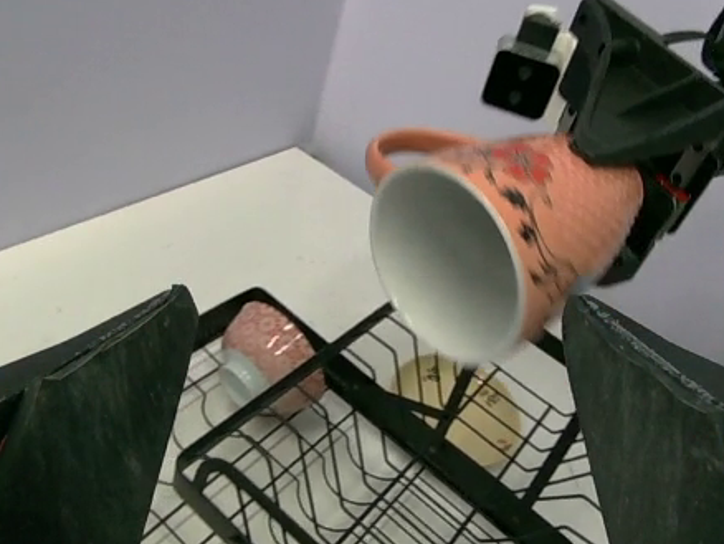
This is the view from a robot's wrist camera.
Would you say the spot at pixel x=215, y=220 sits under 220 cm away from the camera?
yes
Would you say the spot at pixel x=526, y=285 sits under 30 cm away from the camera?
yes
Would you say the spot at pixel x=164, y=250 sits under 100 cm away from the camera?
yes
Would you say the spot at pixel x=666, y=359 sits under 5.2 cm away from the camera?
no
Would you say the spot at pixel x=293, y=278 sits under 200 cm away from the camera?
yes
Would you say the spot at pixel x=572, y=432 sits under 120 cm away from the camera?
yes
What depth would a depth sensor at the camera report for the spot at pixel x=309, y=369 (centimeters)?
40.1 cm
